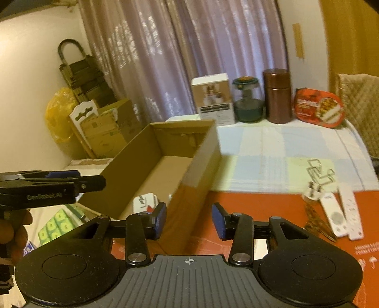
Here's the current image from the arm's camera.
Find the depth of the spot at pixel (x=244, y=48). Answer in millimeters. Approx. 1166 mm
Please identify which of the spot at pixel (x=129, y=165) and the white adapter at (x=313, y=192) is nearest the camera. The white adapter at (x=313, y=192)
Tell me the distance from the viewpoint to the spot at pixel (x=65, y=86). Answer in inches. Approx. 52.4 in
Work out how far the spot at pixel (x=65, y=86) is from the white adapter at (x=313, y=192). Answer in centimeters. Approx. 200.8 cm
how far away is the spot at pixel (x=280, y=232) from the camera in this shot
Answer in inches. Approx. 2.8 in
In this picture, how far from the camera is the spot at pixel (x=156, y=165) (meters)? Approx. 0.577 m
